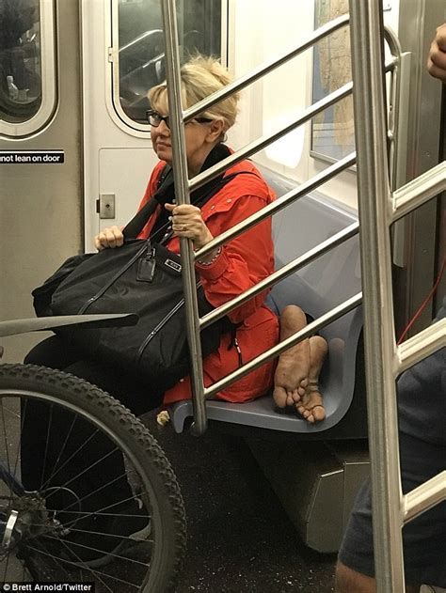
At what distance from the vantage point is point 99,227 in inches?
159

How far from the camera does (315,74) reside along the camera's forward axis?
133 inches

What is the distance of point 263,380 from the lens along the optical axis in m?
2.51

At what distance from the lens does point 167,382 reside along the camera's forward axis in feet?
7.61

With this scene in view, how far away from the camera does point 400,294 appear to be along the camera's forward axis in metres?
2.54

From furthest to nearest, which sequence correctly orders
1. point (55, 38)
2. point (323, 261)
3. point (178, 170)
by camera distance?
point (55, 38) > point (323, 261) > point (178, 170)

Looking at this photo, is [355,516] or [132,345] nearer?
[355,516]

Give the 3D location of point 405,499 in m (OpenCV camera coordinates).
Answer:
(0.19, 0.21, 0.89)

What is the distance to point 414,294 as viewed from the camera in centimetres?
248

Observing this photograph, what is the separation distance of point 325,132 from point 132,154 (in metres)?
1.10

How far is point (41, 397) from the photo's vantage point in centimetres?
202

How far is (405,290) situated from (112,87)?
197cm

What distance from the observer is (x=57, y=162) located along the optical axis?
3.89 metres

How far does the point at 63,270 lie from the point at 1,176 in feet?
5.23

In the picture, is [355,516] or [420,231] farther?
[420,231]

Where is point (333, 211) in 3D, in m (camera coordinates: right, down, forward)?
(0.37, -0.28, 2.82)

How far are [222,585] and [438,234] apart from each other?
1.20 meters

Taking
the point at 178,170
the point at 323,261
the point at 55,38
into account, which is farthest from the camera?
the point at 55,38

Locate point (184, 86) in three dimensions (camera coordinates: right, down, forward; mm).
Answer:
(-111, -611, 2475)

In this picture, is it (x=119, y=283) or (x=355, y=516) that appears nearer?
(x=355, y=516)

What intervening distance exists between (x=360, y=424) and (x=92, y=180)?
199 cm

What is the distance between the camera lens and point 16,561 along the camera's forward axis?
2.32m

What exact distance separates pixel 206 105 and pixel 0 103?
6.16 ft
